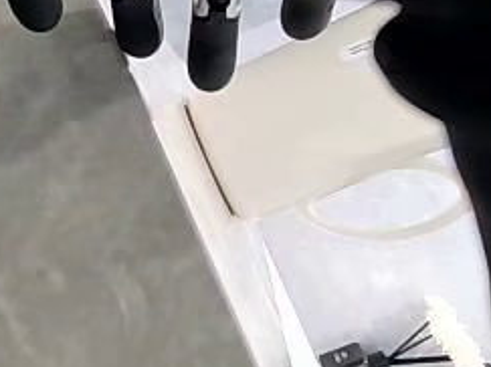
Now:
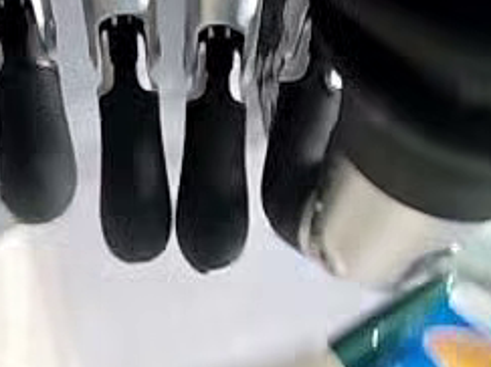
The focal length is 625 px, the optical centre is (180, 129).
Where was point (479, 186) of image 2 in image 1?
on the gripper
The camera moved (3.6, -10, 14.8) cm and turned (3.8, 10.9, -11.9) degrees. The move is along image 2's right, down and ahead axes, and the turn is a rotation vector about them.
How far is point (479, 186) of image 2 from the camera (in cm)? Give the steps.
Match in image 1: it moves with the camera, so can't triangulate
Depth ≈ 7.8 cm
